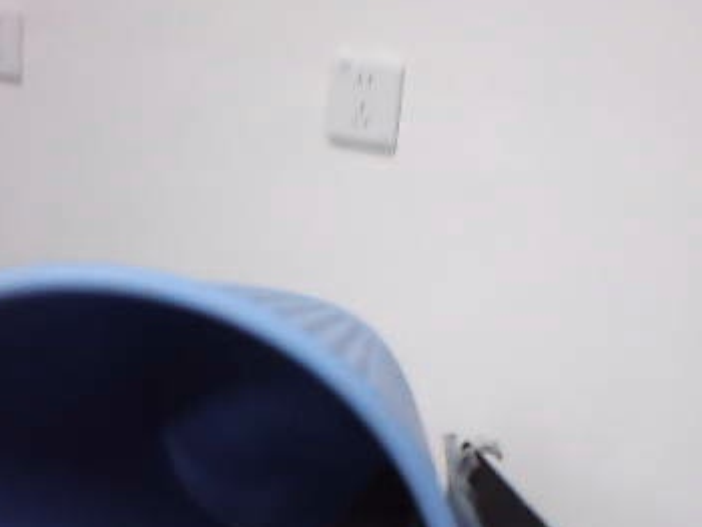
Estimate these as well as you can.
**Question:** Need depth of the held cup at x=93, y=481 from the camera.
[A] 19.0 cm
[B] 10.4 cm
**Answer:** A

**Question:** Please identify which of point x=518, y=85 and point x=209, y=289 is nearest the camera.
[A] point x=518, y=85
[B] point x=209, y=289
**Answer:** B

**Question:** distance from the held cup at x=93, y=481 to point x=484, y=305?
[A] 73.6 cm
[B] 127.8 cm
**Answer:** A

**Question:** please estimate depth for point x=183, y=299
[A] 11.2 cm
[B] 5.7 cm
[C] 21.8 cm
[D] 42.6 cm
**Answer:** A

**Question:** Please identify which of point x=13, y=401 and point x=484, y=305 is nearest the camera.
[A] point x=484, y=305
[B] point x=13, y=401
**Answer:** B

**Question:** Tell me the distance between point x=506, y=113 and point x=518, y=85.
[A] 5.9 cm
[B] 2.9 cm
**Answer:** B

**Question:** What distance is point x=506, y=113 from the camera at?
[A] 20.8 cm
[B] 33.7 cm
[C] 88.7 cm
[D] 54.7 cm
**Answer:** C

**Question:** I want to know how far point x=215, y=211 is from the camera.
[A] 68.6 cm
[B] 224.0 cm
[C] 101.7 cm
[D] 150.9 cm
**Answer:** C

